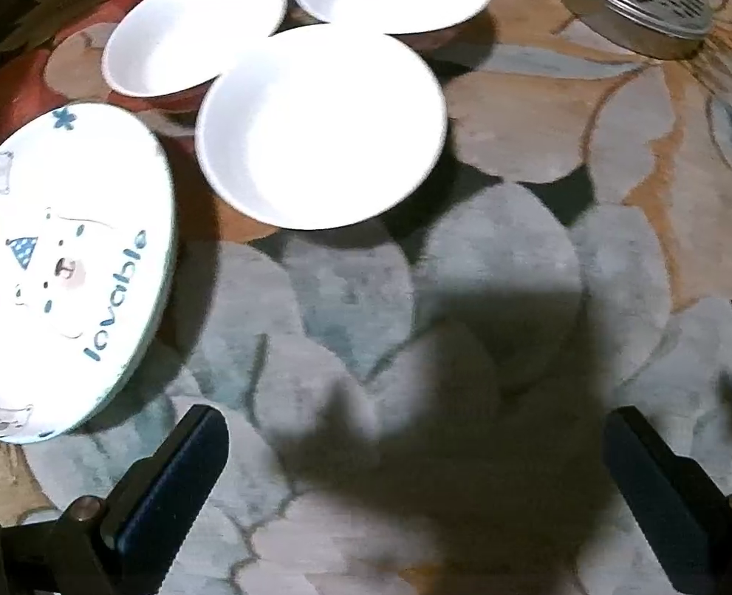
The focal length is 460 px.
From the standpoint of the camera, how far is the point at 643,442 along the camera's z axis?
82mm

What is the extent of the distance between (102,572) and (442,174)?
0.721 ft

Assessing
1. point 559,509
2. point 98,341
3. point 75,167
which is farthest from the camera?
point 75,167

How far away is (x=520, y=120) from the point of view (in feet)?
0.77

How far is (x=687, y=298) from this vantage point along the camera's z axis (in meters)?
0.20

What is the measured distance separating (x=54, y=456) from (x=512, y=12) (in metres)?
0.40

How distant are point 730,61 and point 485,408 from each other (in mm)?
360

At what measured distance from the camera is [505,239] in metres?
0.22

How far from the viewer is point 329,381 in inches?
7.94

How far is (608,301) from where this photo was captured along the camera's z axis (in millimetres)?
205

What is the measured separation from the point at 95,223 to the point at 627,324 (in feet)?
0.94

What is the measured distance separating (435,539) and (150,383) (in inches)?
5.96

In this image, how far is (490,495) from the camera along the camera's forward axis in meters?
0.18

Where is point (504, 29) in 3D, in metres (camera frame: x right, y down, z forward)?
(0.089, -0.181, 0.258)

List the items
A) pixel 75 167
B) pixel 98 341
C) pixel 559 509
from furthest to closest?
pixel 75 167 → pixel 98 341 → pixel 559 509

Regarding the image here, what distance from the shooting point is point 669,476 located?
70 mm

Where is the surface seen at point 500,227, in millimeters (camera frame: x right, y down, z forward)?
(67, -35, 218)

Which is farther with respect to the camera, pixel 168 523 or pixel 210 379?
pixel 210 379

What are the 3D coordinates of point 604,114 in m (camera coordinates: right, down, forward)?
(0.145, -0.114, 0.237)

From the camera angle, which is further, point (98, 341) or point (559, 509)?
point (98, 341)

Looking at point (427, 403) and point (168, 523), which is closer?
point (168, 523)

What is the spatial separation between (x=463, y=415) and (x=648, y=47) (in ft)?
0.93

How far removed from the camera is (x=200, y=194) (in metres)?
0.23
